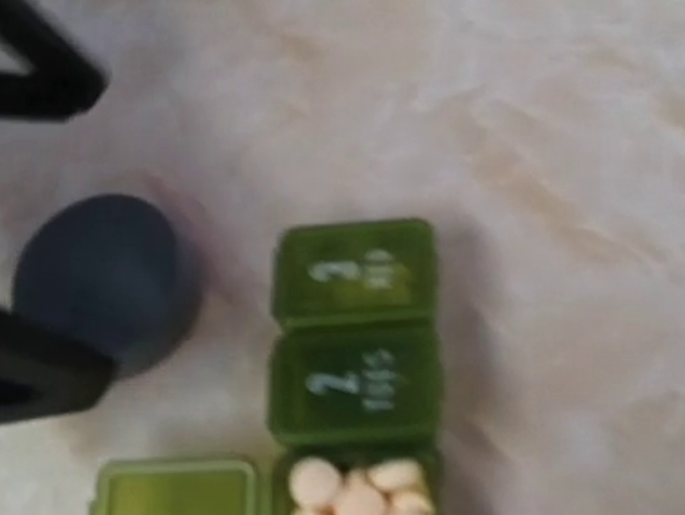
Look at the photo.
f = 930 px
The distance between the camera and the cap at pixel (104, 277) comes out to 0.249 m.
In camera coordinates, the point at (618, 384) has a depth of 0.228 m.
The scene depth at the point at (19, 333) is 0.178 m.
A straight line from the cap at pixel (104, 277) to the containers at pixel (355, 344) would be 0.076 m long.
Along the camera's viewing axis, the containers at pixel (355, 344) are 0.219 m out.
